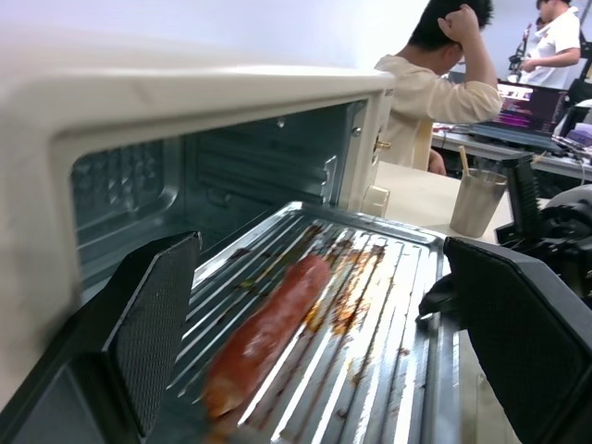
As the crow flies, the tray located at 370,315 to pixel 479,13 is 44 in.
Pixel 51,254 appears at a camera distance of 3 in.
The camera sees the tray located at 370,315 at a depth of 10 in.
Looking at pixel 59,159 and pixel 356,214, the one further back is pixel 356,214.
